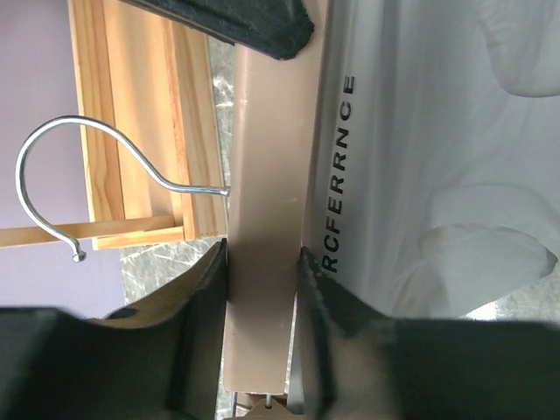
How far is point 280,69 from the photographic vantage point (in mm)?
111

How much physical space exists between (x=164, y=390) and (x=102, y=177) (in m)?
0.511

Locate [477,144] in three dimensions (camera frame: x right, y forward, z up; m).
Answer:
(0.137, 0.234, 0.046)

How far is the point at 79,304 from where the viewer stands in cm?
50.7

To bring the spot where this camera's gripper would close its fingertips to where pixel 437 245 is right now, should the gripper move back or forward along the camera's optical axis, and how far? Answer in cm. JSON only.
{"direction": "forward", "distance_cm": 9.5}

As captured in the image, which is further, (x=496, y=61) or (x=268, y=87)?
(x=496, y=61)

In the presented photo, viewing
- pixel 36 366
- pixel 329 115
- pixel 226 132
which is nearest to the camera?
pixel 36 366

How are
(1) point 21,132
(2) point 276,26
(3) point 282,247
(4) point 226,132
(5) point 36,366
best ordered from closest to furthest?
(5) point 36,366 → (2) point 276,26 → (3) point 282,247 → (4) point 226,132 → (1) point 21,132

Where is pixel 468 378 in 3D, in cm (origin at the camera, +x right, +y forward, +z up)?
(1.6, 2.9, -1.4)

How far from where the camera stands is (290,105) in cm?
11.4

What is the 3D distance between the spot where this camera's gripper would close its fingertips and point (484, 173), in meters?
0.174

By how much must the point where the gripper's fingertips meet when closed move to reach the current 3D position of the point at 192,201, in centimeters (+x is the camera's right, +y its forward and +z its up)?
(-8.4, 21.1, 2.9)

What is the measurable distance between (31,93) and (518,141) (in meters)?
0.589

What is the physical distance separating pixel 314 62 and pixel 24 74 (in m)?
0.548

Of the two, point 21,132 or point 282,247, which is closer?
point 282,247

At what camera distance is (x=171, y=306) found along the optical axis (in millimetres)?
81

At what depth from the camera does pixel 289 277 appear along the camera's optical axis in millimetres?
133

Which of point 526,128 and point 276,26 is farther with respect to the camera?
point 526,128

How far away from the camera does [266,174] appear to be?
0.121 metres

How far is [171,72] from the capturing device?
36.7cm

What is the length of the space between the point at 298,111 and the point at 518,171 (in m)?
0.185

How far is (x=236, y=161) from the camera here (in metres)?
0.120

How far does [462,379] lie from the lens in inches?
1.15

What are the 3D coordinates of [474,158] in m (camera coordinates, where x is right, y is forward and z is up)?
(0.135, 0.235, 0.037)

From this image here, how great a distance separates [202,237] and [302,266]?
261 mm

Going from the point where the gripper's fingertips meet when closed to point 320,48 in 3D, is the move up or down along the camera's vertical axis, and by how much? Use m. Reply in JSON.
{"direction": "up", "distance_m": 0.070}
